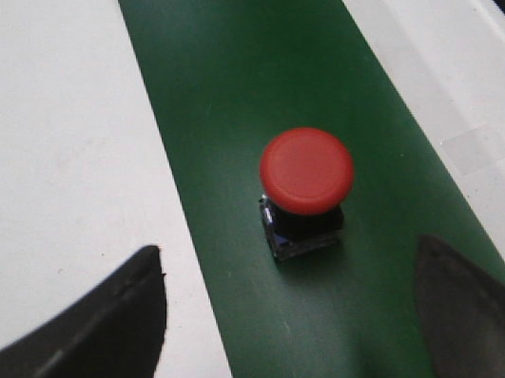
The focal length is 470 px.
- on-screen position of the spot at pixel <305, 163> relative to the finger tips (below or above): Above.
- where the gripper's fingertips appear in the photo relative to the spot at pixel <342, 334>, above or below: Above.
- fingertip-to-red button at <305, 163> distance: 7.4 cm.
